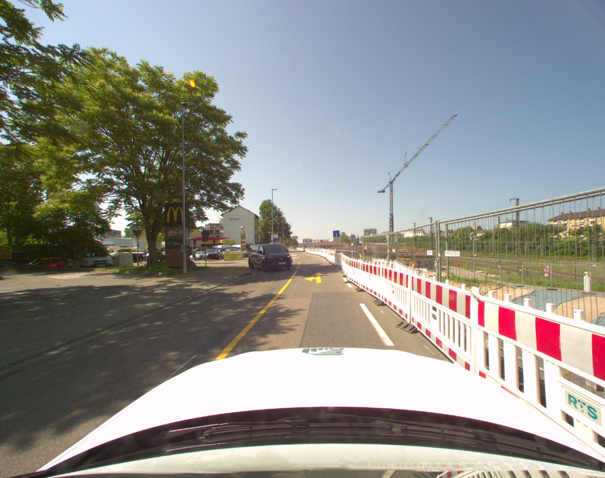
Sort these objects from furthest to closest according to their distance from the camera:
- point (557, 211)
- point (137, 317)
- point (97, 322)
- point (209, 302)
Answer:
point (209, 302)
point (137, 317)
point (97, 322)
point (557, 211)

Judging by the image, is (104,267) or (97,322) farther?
(104,267)

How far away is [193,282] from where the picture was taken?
492 inches

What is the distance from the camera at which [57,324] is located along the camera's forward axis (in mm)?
5860

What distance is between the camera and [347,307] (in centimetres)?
651

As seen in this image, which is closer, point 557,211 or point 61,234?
point 557,211

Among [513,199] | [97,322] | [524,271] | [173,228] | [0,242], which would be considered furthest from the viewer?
[513,199]

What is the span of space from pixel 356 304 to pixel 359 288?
2.15 m

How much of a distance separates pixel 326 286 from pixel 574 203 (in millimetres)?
8625

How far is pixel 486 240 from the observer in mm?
3170

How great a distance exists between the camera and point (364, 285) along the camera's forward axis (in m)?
8.56

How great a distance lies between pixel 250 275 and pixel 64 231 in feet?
49.8

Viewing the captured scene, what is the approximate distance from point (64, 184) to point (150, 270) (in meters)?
7.60

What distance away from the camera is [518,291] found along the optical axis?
19.7m

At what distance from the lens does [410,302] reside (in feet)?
16.4

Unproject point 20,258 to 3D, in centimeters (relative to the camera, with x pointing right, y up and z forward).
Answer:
(-2035, -142, 2022)

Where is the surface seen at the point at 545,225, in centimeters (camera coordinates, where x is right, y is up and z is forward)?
(253, 14, 254)

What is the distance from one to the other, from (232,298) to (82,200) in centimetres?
1235

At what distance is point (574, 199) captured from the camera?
2.28m

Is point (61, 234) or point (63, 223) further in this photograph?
point (63, 223)

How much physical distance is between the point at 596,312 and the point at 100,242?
106 feet

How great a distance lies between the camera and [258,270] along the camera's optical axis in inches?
784

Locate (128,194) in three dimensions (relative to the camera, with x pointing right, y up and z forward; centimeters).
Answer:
(-1029, 256, 1635)
